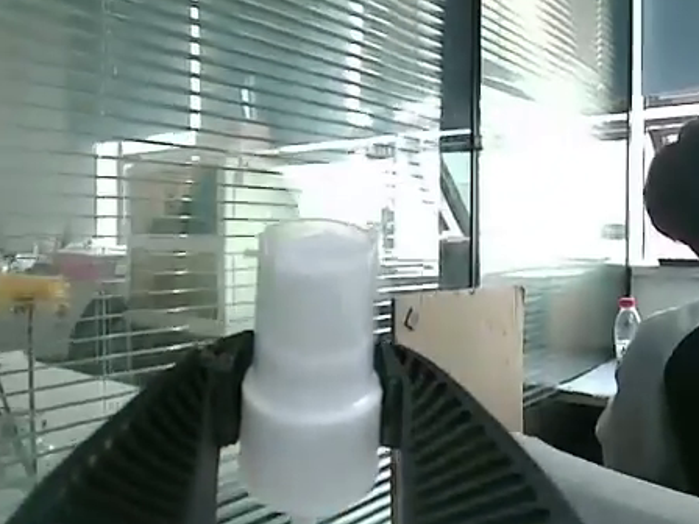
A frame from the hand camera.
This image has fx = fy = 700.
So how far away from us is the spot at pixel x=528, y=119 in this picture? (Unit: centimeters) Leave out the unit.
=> 143.7
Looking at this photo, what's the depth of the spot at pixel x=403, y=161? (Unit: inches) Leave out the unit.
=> 43.9
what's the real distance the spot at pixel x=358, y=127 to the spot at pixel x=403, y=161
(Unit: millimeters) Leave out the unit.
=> 122
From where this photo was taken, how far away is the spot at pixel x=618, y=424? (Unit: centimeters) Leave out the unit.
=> 94.8
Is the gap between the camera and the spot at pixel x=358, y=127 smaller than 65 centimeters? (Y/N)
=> N
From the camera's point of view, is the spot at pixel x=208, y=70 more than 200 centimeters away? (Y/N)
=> N
